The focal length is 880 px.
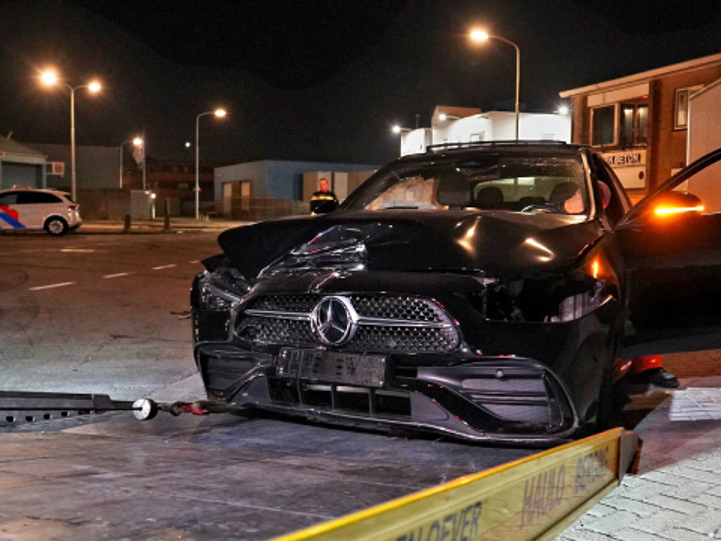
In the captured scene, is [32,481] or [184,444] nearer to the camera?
[32,481]

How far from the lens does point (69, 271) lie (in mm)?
15092

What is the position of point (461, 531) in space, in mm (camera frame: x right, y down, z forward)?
(258, 662, 2199)

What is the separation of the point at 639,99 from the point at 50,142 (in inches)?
2035

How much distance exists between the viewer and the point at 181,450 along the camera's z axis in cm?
405

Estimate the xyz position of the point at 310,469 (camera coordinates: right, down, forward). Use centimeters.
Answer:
(-20, 81, 356)

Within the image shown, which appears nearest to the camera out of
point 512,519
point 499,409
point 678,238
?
point 512,519

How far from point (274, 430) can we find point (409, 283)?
139cm

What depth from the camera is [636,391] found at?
5.72 m

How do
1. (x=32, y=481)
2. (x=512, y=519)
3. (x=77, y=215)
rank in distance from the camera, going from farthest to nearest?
1. (x=77, y=215)
2. (x=32, y=481)
3. (x=512, y=519)

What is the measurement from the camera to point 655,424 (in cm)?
483

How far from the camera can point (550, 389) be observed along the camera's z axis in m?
3.56

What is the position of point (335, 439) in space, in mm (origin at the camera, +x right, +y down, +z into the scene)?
(-123, 853, 4412)

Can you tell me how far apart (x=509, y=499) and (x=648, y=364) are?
3597mm

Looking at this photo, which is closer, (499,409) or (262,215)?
(499,409)

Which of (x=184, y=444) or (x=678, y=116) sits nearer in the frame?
(x=184, y=444)

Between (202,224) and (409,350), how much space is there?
139ft

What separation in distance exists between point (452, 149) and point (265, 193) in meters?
72.9

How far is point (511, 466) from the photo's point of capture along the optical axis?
8.31 ft

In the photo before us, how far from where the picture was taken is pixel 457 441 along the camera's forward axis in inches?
154

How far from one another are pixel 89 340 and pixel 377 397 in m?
5.16

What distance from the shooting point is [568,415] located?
3.60m

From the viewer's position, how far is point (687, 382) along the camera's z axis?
5975 millimetres
